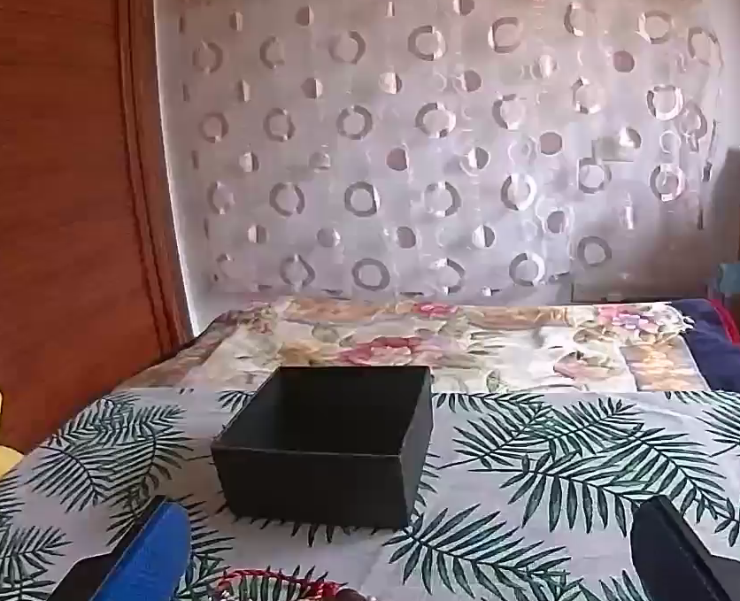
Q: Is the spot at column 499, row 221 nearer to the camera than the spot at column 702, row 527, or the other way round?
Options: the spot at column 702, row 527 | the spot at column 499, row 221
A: the spot at column 702, row 527
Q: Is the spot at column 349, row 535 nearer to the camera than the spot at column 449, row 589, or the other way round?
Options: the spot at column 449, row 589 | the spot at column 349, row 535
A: the spot at column 449, row 589
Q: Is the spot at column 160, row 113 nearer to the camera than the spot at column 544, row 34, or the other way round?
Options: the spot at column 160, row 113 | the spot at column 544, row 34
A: the spot at column 544, row 34
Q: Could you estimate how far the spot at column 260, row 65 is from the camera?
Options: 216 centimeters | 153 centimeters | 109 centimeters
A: 216 centimeters
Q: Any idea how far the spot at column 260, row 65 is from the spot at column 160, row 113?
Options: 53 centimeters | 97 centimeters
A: 53 centimeters
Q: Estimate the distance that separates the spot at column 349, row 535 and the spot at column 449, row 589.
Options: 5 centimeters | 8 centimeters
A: 8 centimeters
